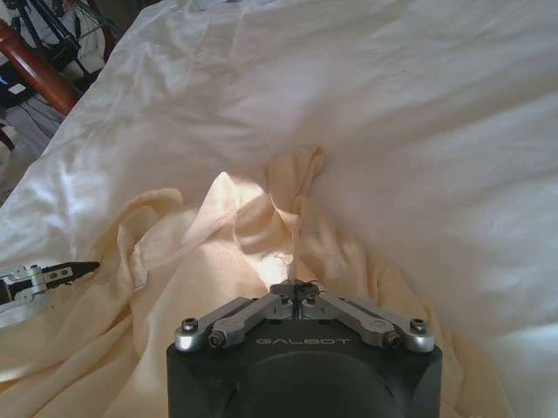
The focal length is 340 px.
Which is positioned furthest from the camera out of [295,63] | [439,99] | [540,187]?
[295,63]

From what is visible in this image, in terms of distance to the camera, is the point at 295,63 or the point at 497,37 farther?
the point at 295,63

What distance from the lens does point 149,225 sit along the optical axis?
1.268ft

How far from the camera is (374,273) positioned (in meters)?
0.250

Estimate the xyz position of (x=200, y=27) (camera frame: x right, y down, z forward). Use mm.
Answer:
(-199, -486, 895)

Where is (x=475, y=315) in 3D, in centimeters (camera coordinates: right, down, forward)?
(12.5, 6.5, 21.1)

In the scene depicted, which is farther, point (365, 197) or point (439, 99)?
point (439, 99)

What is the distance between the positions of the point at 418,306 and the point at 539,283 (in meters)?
0.072

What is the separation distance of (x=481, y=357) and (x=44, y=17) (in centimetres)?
226.8

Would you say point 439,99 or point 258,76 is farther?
point 258,76

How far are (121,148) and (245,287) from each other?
1.319 ft

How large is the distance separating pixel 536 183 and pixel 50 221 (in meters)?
0.624

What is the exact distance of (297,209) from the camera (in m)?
0.305

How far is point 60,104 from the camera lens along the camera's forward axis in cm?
115.8

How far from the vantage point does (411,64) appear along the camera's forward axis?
0.399 meters

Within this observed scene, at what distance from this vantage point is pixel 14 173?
9.162 ft

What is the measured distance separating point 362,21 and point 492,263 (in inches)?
17.31

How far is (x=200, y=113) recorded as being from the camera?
539 millimetres

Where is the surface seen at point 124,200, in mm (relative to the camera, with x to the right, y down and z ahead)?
(-215, -15, 484)

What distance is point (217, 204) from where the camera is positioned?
31.4cm

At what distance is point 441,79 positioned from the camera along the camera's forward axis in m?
0.364

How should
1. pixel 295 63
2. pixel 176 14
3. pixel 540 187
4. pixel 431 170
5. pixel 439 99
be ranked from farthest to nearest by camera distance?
pixel 176 14
pixel 295 63
pixel 439 99
pixel 431 170
pixel 540 187

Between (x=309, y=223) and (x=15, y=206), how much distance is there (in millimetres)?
588
